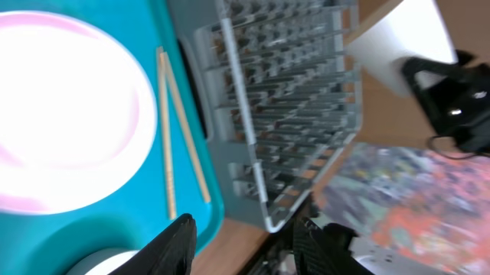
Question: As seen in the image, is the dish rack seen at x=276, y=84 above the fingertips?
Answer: Yes.

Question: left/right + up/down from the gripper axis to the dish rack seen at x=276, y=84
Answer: 2.4 inches right; 2.0 inches down.

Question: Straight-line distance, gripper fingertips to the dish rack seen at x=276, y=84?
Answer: About 16.9 inches.

